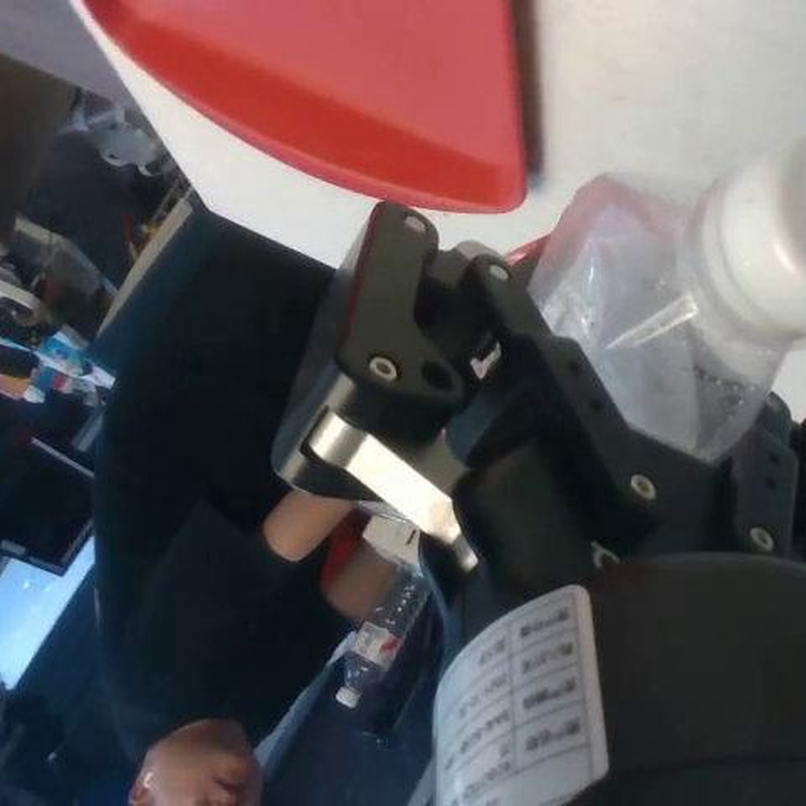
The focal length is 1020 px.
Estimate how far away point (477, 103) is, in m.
0.457
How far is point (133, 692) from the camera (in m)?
1.529
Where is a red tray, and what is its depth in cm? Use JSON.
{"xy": [387, 99], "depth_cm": 49.4}
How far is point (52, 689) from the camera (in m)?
4.723
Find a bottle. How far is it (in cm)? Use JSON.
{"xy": [371, 655], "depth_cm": 154.2}
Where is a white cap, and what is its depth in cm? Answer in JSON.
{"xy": [348, 697], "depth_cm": 155.0}
